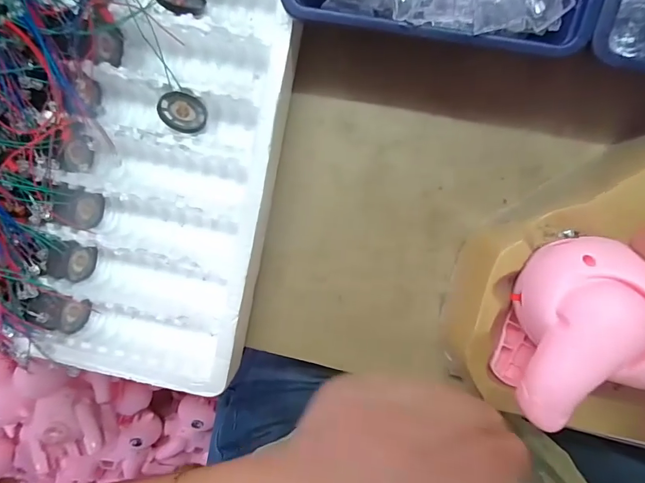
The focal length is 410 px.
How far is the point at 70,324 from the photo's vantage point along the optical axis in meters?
0.261

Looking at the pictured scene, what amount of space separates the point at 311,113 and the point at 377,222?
0.260ft

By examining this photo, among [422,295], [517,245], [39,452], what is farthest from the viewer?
[39,452]

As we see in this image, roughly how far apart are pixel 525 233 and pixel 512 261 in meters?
0.016

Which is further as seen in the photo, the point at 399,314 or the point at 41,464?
the point at 41,464

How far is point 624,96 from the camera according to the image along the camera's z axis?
24.0 cm

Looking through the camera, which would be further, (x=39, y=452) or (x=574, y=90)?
(x=39, y=452)

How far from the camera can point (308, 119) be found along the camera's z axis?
25.1 cm

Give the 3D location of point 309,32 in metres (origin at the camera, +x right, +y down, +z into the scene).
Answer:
(-0.008, -0.125, 0.243)

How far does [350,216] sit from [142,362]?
0.511 feet

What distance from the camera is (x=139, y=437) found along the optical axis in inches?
27.17

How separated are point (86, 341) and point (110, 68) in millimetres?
166

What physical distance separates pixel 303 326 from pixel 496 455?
5.31 inches

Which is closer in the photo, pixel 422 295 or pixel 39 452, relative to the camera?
pixel 422 295

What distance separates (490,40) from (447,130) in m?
0.064

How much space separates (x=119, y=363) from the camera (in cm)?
24.7

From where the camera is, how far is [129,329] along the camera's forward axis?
273 millimetres

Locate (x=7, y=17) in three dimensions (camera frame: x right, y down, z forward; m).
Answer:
(-0.153, -0.109, 0.193)

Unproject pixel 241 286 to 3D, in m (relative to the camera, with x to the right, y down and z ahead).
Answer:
(-0.046, 0.025, 0.231)

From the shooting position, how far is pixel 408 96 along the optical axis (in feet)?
0.814

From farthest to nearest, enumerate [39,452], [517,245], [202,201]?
[39,452] → [202,201] → [517,245]

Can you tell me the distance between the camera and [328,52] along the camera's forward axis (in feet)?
0.807

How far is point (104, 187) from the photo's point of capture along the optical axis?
0.236m
